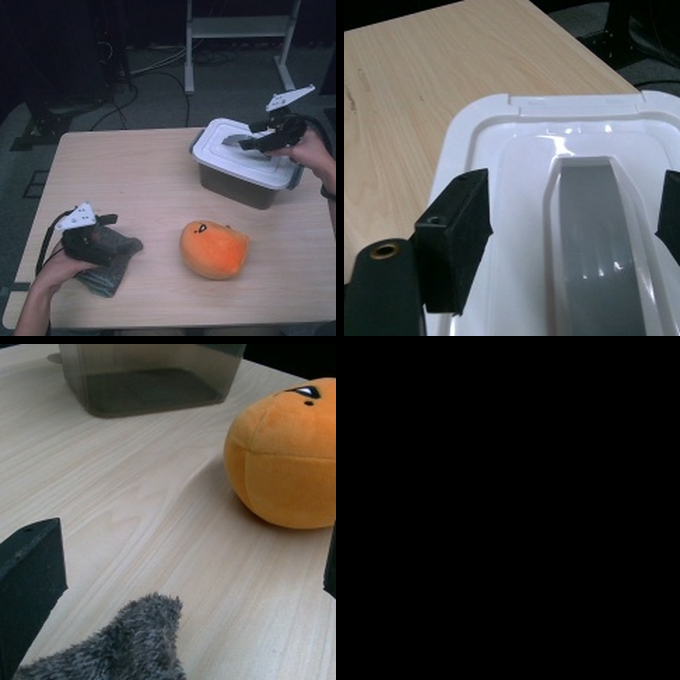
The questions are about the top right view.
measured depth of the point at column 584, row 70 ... 43.4cm
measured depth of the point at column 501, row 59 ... 46.2cm
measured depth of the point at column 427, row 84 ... 43.6cm
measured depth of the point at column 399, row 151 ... 36.6cm
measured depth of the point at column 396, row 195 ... 33.0cm
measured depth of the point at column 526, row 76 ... 43.4cm
